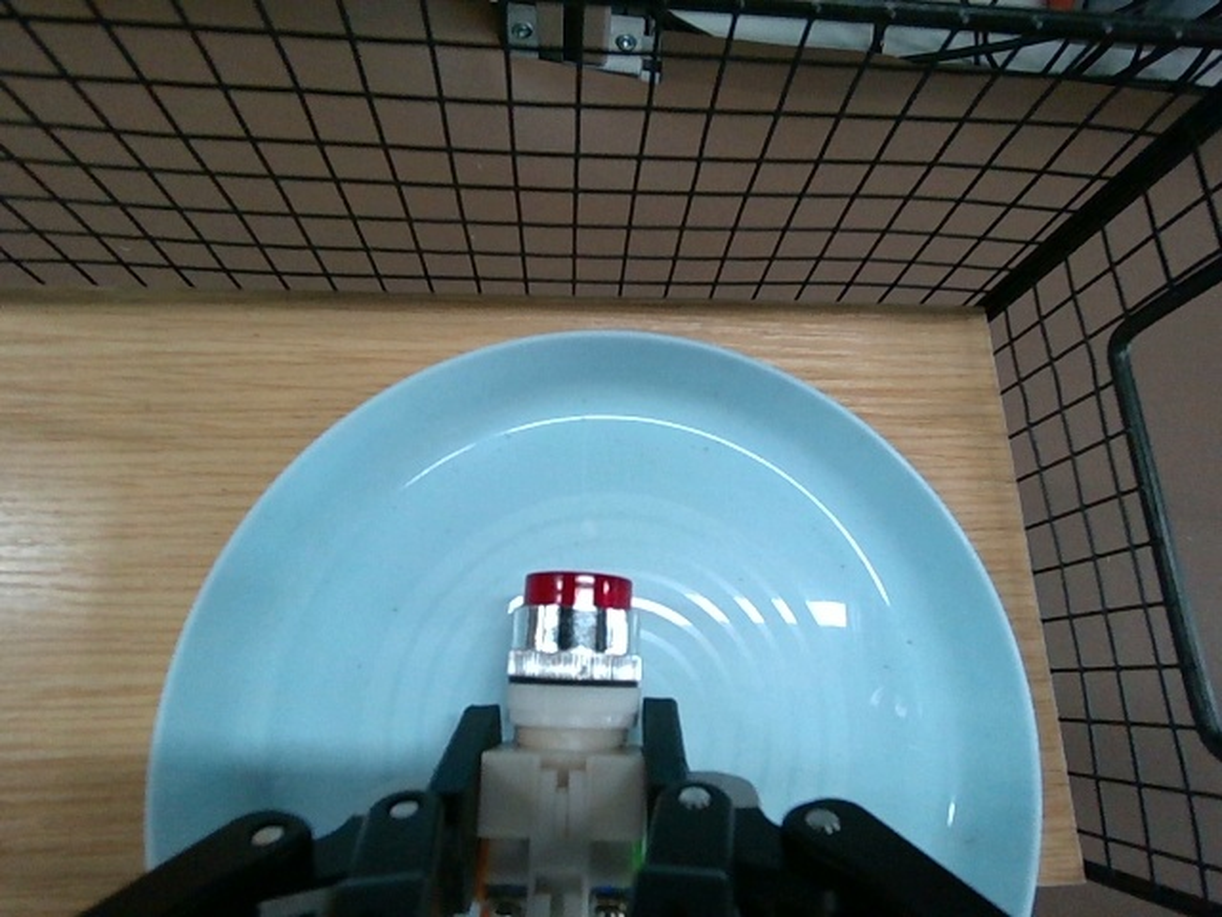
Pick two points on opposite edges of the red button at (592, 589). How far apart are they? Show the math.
Real span ≈ 2.2 cm
Endpoints: (526, 587), (631, 591)
Span in pixels = sqrt((631 - 526)^2 + (591 - 587)^2) = 105 px
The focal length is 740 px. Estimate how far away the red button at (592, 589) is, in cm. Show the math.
Distance = focal length * real span / span in pixels = 740 * 2.2 / 105 = 15.5 cm
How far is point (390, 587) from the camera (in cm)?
18.7
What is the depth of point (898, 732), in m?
0.190
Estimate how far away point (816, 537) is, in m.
0.203
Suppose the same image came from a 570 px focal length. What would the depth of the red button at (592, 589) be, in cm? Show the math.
Distance = focal length * real span / span in pixels = 570 * 2.2 / 105 = 11.9 cm
